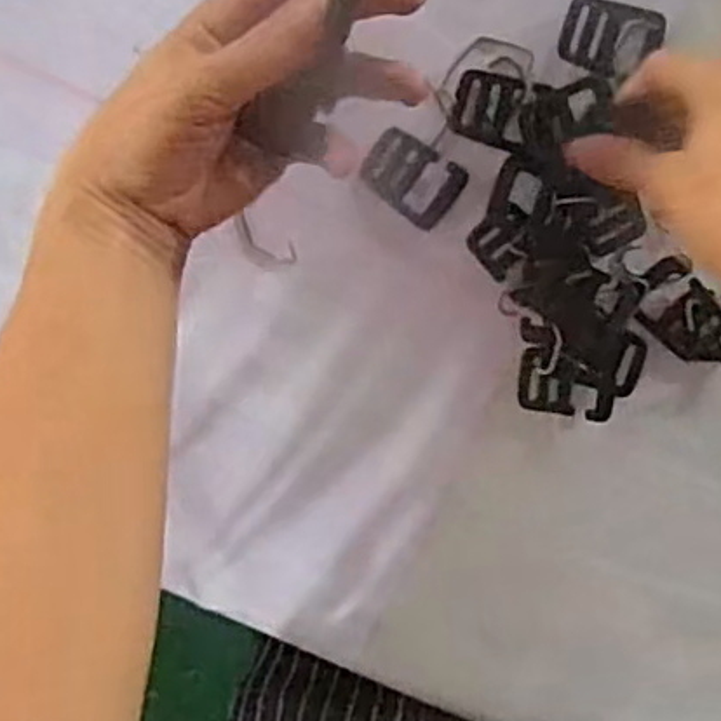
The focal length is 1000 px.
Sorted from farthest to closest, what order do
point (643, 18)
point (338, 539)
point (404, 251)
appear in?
1. point (338, 539)
2. point (404, 251)
3. point (643, 18)

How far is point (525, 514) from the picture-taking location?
0.49 metres

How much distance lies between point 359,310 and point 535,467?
0.11m

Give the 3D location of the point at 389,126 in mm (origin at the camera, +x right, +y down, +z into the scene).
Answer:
(13, -103, 432)

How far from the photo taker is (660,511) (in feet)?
1.58

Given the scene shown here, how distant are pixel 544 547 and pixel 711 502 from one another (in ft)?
0.27

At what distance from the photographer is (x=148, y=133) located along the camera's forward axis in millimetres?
347

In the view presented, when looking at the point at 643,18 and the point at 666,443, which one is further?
the point at 666,443

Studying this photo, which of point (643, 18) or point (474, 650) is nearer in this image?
point (643, 18)

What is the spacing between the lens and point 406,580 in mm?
504

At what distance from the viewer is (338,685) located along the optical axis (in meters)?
0.53

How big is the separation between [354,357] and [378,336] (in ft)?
0.05

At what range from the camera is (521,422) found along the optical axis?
47.1 cm

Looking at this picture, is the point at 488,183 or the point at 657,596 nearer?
the point at 488,183

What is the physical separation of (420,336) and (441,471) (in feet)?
0.22

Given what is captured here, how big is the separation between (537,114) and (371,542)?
0.22 metres

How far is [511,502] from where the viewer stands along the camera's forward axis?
19.11 inches

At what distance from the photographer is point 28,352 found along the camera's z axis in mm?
330

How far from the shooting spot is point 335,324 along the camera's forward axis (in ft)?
1.53

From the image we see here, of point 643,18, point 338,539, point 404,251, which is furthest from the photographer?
point 338,539

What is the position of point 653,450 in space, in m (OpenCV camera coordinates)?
(0.137, 0.041, 0.469)

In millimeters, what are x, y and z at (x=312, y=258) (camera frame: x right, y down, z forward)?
(-21, -47, 455)

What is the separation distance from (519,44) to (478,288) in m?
0.11
